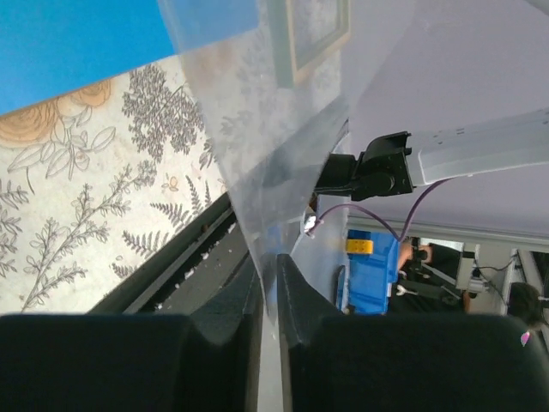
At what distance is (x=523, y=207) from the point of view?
81.4 centimetres

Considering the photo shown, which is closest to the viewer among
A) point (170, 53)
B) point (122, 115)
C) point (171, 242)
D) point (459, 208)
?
point (122, 115)

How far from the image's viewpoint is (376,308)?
1062 millimetres

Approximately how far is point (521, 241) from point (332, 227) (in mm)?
447

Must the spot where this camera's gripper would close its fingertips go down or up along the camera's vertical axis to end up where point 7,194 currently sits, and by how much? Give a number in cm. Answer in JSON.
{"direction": "up", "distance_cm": 2.5}

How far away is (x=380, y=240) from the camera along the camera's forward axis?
0.999m

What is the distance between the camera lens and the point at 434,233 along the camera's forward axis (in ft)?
2.939

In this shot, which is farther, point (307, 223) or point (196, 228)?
point (307, 223)

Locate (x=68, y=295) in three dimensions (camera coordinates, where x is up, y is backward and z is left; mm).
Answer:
(-46, -189, 107)

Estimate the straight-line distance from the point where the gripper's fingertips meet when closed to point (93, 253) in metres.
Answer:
0.112

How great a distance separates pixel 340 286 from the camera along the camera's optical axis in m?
0.892

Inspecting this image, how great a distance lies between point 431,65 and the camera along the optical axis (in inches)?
28.64

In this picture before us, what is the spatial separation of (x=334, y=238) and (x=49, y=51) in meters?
0.679

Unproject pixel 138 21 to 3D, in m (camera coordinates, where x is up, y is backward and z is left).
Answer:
(0.106, -0.212, 0.078)

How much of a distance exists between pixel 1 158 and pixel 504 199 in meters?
0.919

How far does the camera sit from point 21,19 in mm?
151

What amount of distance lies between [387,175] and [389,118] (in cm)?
36.5

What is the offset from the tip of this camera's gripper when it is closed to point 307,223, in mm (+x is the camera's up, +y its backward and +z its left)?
(-7, -431, -53)

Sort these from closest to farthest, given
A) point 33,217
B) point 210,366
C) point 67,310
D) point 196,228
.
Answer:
point 210,366, point 33,217, point 67,310, point 196,228

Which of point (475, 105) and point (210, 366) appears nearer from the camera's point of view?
point (210, 366)

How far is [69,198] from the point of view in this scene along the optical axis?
186 mm

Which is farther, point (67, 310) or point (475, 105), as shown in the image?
point (475, 105)

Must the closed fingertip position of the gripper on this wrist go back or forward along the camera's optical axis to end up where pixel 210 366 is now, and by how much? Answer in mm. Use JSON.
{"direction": "back", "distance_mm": 112}

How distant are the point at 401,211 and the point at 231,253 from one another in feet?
2.232

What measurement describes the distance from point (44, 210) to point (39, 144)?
0.101ft

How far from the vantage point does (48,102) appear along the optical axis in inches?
6.68

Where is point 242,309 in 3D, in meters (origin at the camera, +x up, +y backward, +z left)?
(-0.024, -0.084, 0.007)
